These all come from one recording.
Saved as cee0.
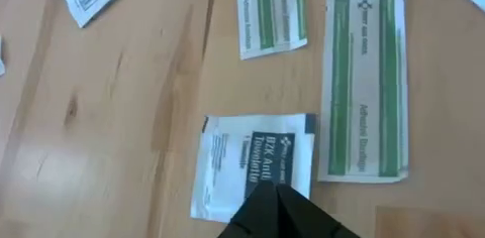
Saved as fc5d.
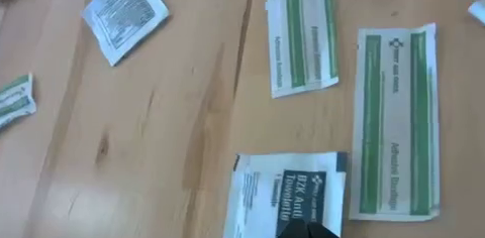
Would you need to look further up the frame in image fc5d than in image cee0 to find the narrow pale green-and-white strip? no
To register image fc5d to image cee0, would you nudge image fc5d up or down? up
